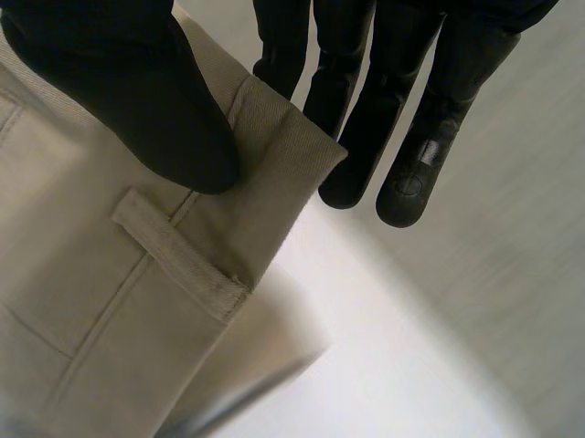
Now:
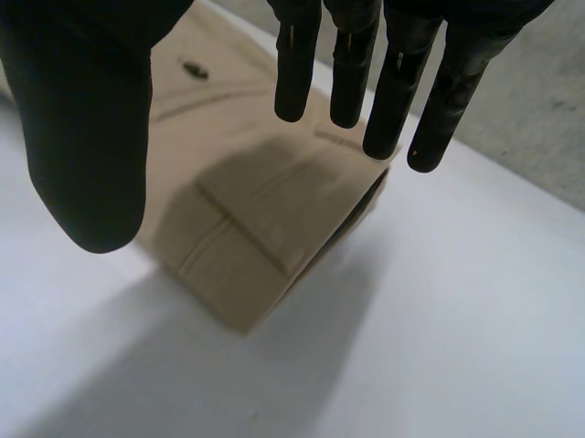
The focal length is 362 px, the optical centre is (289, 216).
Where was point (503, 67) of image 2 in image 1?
[438, 245]
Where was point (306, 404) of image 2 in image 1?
out of view
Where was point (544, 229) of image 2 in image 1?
[426, 414]
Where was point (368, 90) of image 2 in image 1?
[324, 217]
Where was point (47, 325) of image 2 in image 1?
out of view
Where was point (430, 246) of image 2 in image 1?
out of view
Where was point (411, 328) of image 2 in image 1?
out of view
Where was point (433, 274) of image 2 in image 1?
out of view
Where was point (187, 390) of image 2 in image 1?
out of view
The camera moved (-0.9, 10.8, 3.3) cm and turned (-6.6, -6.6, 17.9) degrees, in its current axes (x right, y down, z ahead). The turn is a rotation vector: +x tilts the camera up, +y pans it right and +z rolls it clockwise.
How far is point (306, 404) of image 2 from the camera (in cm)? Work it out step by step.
Same point in image 1: out of view, so can't triangulate
Estimated depth ≈ 13.9 cm
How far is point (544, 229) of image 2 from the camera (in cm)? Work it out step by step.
Same point in image 1: (426, 414)
Lens distortion: small
Corrected for the turn = (426, 414) rotated by (6.6, 6.6, -17.9) degrees = (517, 316)
Parallax in y = 316 − 229 = 87 px
Pixels from centre = 316 − 216 = 100 px
Depth = (focal length × move down − pixels from centre × move ahead) / parallax = (362 × 10.8 − 100 × 3.3) / 87 = (3909.6 − 330) / 87 = 3579.6 / 87 = 41.1 cm
